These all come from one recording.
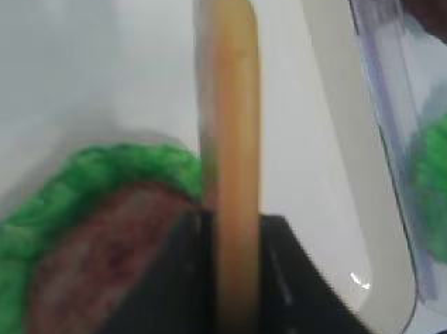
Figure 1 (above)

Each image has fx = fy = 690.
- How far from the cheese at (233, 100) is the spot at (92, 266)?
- 18.2 cm.
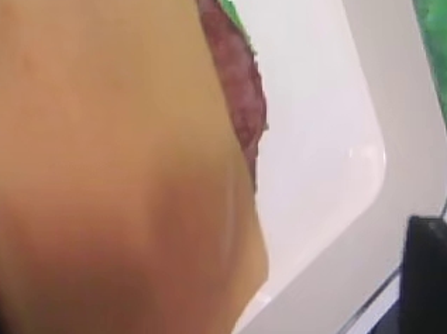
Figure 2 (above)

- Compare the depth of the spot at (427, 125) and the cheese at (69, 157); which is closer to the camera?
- The cheese at (69, 157).
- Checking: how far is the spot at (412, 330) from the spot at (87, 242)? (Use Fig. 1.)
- 22.6 cm.
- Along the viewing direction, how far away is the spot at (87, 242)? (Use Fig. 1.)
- 25.4 cm.
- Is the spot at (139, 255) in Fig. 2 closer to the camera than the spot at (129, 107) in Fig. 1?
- Yes.
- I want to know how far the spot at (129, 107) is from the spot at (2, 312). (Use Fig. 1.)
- 9.4 cm.
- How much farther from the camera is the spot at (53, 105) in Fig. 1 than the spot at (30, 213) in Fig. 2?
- 17.8 cm.
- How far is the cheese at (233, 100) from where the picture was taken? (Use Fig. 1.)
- 8.8 cm.
